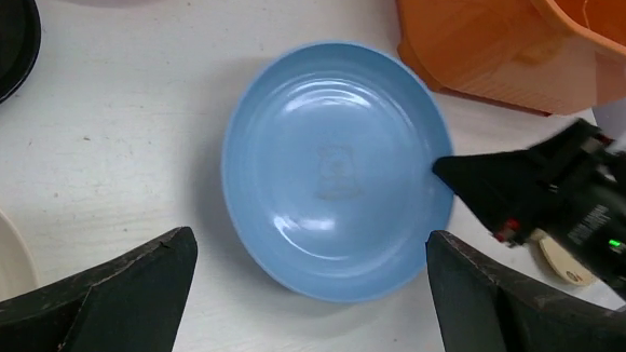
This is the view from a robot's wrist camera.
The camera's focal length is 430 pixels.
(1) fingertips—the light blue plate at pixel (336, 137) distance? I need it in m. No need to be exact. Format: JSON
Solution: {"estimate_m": 0.20}
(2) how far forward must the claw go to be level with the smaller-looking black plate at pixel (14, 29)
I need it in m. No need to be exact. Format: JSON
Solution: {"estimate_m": 0.16}
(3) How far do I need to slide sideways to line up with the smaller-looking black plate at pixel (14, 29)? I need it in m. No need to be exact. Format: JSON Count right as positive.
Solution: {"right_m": -0.19}
